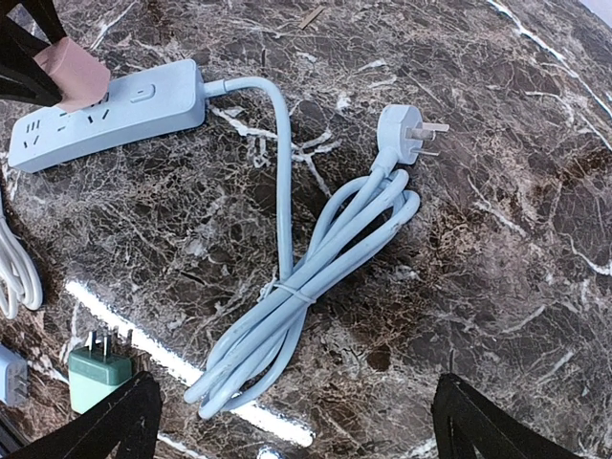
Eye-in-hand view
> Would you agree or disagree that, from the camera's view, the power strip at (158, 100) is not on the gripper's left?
Disagree
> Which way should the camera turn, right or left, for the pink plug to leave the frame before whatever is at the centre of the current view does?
Right
